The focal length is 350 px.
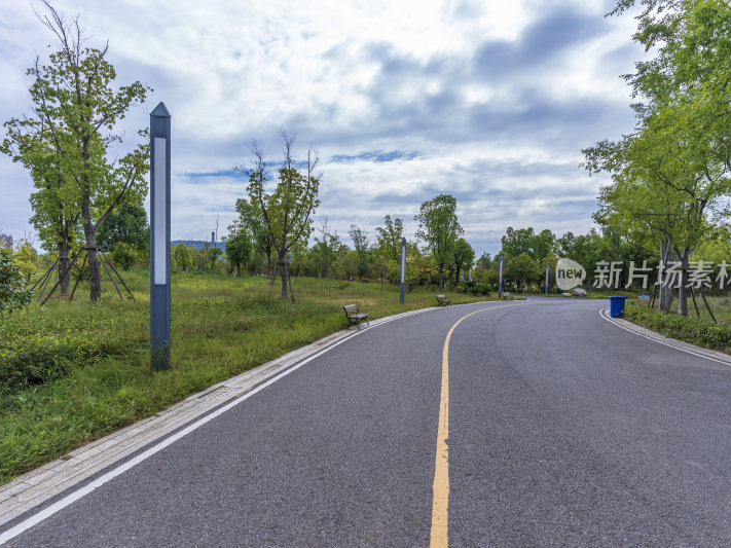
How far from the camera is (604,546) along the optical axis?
7.76 feet

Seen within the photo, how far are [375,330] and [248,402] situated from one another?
7.60 m

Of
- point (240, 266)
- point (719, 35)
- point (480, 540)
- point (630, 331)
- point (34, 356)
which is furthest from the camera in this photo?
point (240, 266)

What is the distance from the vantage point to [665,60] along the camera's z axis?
1365 cm

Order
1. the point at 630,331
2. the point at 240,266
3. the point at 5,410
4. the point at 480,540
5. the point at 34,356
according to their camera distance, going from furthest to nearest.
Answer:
the point at 240,266 > the point at 630,331 > the point at 34,356 > the point at 5,410 > the point at 480,540

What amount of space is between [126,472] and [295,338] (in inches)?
241

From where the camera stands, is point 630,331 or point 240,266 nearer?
point 630,331

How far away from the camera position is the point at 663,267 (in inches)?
655

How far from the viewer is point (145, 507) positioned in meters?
2.81

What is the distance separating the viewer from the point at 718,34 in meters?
7.48

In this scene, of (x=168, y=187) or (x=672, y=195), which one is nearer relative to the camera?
(x=168, y=187)

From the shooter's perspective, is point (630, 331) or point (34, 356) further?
point (630, 331)

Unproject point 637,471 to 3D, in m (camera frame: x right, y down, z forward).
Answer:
(2.60, 1.88, 3.32)

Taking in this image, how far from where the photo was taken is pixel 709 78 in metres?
8.17

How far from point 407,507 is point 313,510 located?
732 mm

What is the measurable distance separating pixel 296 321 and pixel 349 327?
1883 mm

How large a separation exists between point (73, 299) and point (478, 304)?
966 inches

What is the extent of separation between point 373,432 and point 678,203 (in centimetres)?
1633

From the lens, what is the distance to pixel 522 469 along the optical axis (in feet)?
10.9

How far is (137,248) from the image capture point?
42.7 m

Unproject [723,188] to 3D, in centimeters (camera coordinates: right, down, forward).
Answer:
(1229, -293, 1193)

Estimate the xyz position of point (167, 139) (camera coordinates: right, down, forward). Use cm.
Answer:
(-345, -235, 626)

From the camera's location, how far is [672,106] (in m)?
12.1
